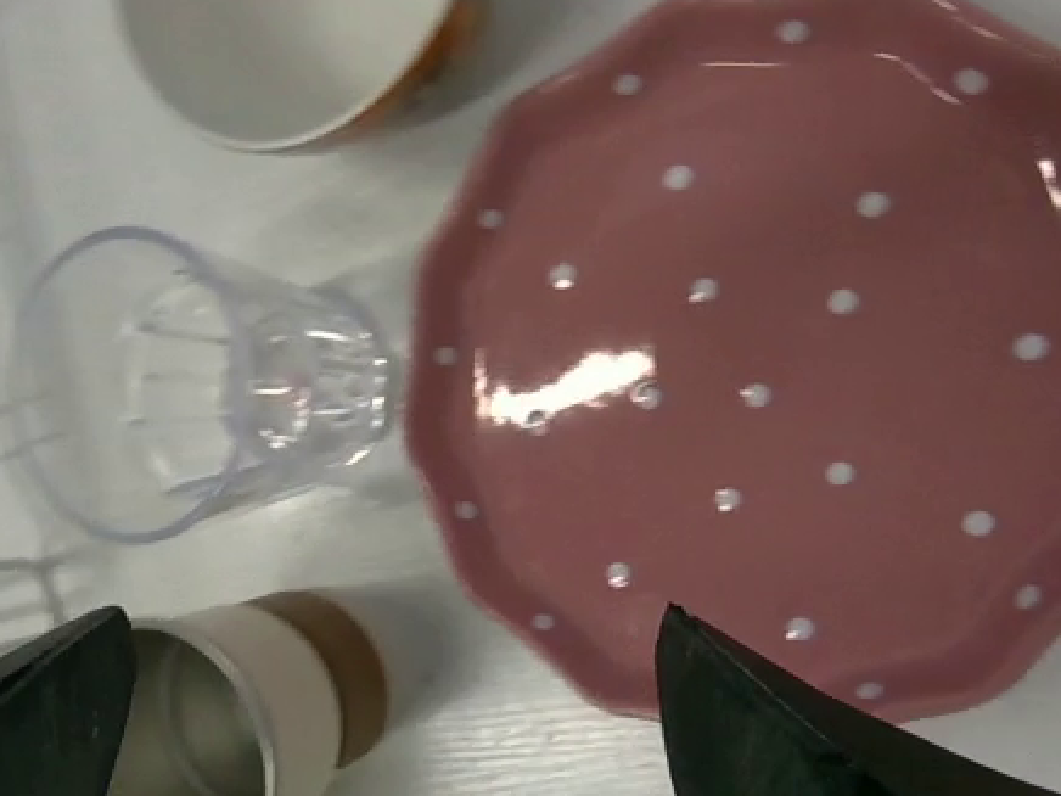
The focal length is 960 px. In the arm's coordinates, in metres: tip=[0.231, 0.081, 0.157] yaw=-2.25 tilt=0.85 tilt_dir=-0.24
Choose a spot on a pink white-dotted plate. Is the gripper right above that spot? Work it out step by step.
Pink white-dotted plate: pixel (801, 290)
Going straight down, the gripper lands at: (628, 526)
Error right in the picture ≈ 0.044 m
Error up in the picture ≈ 0.065 m
Picture right, in the arm's axes = (cos(yaw), sin(yaw)) = (cos(-2.25), sin(-2.25)) = (-0.628, -0.778)
Picture up, in the arm's axes = (-sin(yaw), cos(yaw)) = (0.778, -0.628)
Move = error right × picture right + error up × picture up = 0.044 × (-0.628, -0.778) + 0.065 × (0.778, -0.628) = (0.023, -0.075) m
Goal = tip + move = (0.231, 0.081) + (0.023, -0.075) = (0.254, 0.006) m
Distance to move = √(0.023² + (-0.075)²) = 0.078 m
Lined up (within 0.02 m)? 0.078 ≥ 0.02, so no
